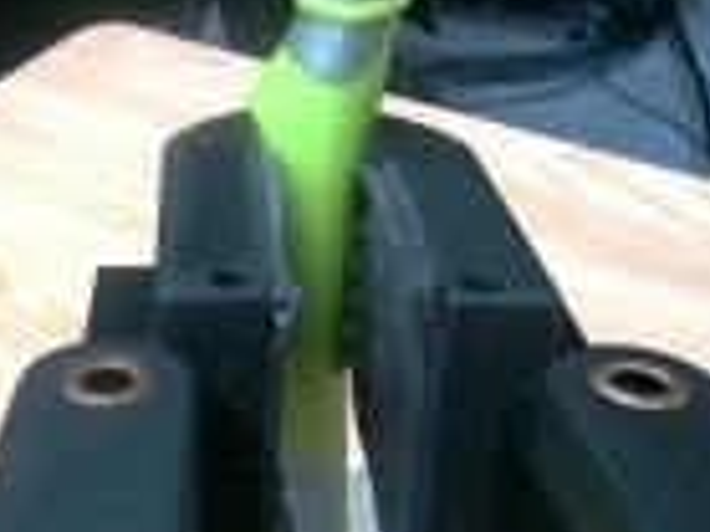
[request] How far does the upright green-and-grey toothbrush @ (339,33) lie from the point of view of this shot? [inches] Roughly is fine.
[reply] 4 inches
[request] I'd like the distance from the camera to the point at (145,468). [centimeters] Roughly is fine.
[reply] 6 centimeters
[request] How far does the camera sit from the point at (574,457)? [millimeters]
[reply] 71 millimeters
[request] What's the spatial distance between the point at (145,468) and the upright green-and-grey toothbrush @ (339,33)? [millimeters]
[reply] 45 millimeters
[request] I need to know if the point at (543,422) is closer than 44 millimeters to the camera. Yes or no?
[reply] No
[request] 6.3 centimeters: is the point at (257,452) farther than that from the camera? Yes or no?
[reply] Yes
